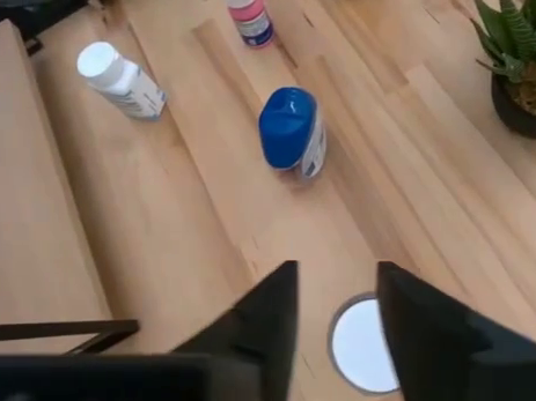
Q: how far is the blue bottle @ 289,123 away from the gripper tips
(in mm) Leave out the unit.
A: 198
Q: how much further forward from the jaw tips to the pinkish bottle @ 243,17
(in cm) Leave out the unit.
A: 32.9
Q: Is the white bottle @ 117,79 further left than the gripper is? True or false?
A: true
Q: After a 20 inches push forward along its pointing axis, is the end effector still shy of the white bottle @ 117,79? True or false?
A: false
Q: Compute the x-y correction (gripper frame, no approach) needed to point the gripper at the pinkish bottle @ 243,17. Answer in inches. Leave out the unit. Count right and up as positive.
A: -2.9, 4.2
